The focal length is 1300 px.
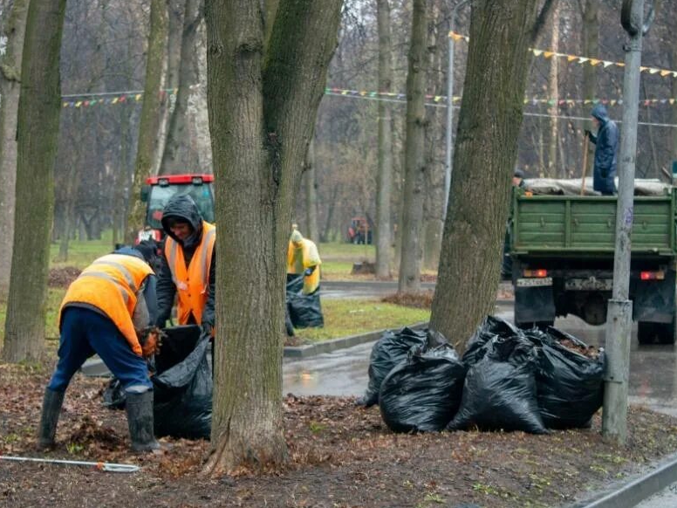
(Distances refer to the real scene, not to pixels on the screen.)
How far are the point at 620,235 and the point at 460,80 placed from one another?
3907 cm

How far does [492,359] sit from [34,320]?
5830 millimetres

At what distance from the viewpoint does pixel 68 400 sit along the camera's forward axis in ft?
37.1

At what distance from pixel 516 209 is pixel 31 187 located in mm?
7630

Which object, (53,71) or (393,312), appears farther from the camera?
(393,312)

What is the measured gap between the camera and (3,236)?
21.9 meters

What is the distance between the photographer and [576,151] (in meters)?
61.9

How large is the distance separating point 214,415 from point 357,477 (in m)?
0.91

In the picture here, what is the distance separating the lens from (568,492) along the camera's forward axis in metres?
7.97

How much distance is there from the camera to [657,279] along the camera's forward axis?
18.3 meters

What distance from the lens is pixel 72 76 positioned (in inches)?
1906

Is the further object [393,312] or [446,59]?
[446,59]

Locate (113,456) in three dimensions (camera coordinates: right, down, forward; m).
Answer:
(-1.42, 1.28, 8.15)

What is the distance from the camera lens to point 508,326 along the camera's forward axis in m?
10.1

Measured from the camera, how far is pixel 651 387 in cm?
1437

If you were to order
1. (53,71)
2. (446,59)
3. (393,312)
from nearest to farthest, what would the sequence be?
(53,71)
(393,312)
(446,59)

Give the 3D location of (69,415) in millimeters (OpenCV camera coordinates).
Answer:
(-2133, 1283, 10223)

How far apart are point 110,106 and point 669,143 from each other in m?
27.0

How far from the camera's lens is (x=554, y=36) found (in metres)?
44.3

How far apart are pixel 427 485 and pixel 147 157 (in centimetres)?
1671

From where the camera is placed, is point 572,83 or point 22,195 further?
point 572,83

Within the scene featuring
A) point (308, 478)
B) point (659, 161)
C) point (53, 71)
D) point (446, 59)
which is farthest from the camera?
point (659, 161)

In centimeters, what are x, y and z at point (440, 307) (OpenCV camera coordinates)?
(86, 45, 1106)
